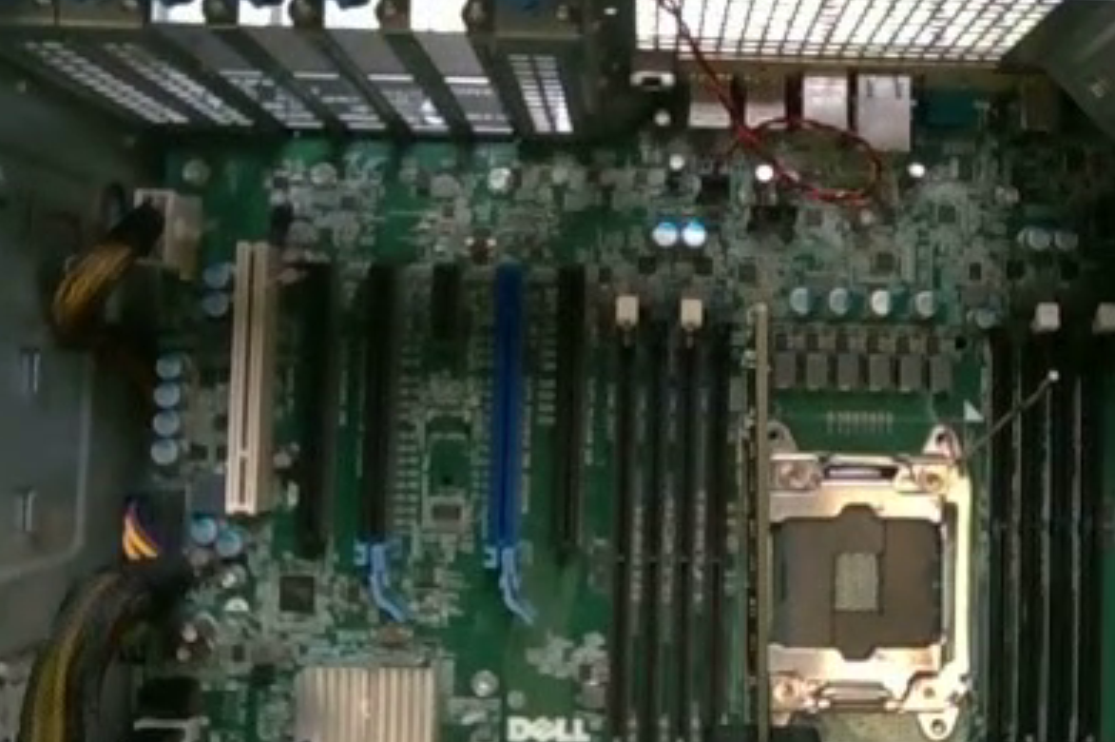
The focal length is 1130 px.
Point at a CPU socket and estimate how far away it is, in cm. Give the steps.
Position in the image: (868, 526)
Edge pixels: (869, 455), (869, 709)
Apparent size = 709 - 455 = 254 px
Real size: about 8.3 cm
Depth = focal length * real size / apparent size = 1130 * 8.3 / 254 = 36.9 cm
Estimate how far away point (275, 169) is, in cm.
37.2
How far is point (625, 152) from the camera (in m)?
0.377
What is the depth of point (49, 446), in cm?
31.7
